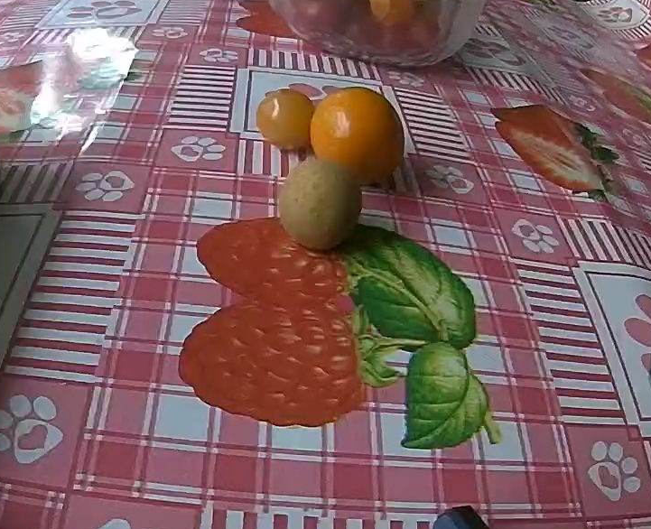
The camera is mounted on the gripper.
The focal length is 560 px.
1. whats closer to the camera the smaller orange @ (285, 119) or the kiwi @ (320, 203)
kiwi
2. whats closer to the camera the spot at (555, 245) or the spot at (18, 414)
spot at (18, 414)
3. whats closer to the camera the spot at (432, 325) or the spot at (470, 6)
spot at (432, 325)
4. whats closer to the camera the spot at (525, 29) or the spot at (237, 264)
spot at (237, 264)
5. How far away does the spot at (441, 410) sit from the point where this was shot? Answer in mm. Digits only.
137
